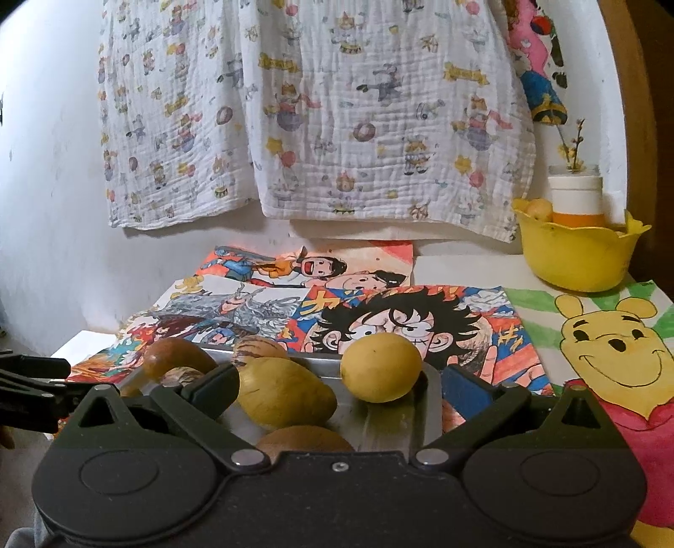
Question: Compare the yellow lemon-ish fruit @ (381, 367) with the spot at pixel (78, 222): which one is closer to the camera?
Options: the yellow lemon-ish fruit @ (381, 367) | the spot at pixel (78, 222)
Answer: the yellow lemon-ish fruit @ (381, 367)

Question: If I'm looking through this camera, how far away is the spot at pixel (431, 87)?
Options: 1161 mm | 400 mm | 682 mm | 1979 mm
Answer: 400 mm

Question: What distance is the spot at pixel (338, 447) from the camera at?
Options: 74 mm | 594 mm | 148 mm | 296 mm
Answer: 148 mm

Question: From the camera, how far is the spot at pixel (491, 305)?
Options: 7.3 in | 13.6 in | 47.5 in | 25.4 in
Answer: 13.6 in

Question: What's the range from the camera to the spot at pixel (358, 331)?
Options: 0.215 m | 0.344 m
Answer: 0.344 m

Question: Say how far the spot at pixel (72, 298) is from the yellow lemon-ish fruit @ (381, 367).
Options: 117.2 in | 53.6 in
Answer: 53.6 in

